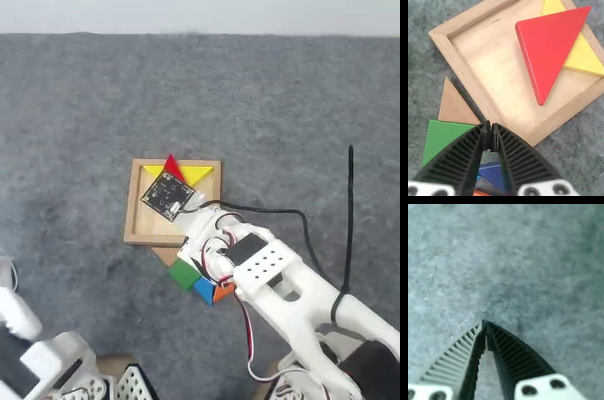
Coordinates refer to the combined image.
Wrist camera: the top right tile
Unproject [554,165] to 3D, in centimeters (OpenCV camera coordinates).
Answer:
(4.4, 6.1, 17.2)

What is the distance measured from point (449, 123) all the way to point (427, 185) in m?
0.078

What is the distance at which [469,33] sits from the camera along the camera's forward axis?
16.4 cm

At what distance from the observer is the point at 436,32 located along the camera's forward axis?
15.3 centimetres

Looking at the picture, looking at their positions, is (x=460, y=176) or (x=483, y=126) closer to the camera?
(x=460, y=176)

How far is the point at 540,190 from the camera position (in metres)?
0.075

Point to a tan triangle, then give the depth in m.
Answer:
(452, 107), 0.151 m

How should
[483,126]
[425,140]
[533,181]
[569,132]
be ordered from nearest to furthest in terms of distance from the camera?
[533,181] < [483,126] < [425,140] < [569,132]

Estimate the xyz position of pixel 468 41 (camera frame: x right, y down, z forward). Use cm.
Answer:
(-3.3, -5.1, 16.3)

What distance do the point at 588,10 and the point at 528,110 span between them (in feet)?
0.351

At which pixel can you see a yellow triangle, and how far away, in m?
(585, 60), 0.176 m

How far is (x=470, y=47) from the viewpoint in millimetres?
163

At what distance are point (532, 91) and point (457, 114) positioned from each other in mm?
69

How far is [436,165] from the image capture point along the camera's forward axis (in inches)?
3.41

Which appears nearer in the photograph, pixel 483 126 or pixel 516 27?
pixel 483 126

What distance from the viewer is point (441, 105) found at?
0.490 ft

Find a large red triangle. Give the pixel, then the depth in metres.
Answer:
(548,45), 0.161 metres

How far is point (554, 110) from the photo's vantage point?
0.568 feet

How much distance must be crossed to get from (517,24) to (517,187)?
0.127m

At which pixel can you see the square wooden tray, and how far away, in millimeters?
[448,45], 153 millimeters

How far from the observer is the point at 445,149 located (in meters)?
0.097
